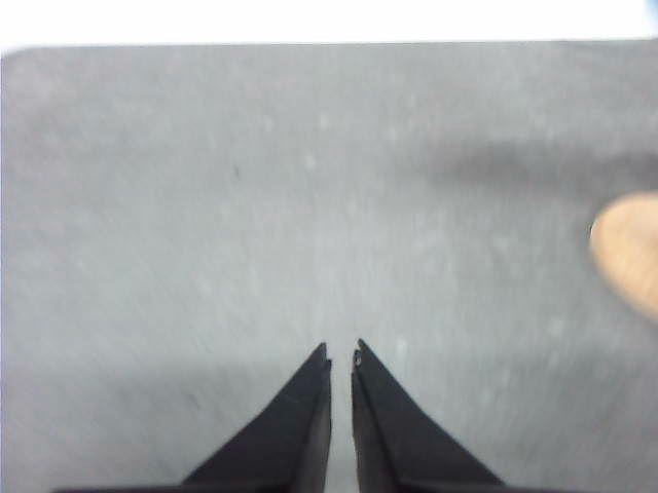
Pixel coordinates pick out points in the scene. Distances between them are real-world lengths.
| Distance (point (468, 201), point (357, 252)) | 5.2 in |
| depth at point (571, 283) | 15.9 in |
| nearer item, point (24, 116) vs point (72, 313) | point (72, 313) |
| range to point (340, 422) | 12.6 in |
